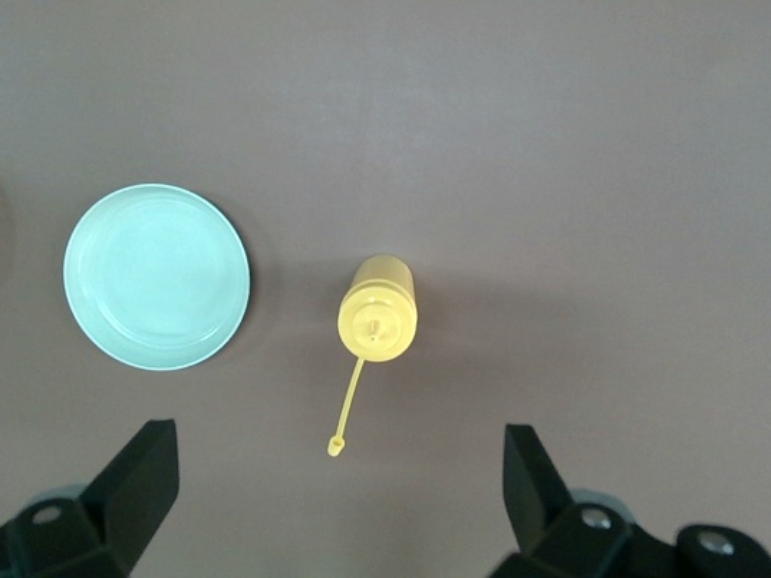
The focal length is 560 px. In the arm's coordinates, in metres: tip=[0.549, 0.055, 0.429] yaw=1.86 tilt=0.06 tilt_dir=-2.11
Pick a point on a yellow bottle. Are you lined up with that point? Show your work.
Yellow bottle: at (376, 316)
Going straight down, the gripper lands at: (379, 287)
Offset right in the picture ≈ -0.002 m
Offset up in the picture ≈ -0.021 m
Picture right, in the arm's axes = (cos(yaw), sin(yaw)) = (cos(1.86), sin(1.86)) = (-0.285, 0.958)
Picture up, in the arm's axes = (-sin(yaw), cos(yaw)) = (-0.958, -0.285)
Move = offset right * picture right + offset up * picture up = -0.002 * (-0.285, 0.958) + (-0.021) * (-0.958, -0.285) = (0.021, 0.004) m
New position = tip + move = (0.549, 0.055) + (0.021, 0.004) = (0.570, 0.059) m
Length of the move = sqrt(0.021^2 + 0.004^2) = 0.021 m
Lined up (within 0.02 m)? 0.021 >= 0.02, so no
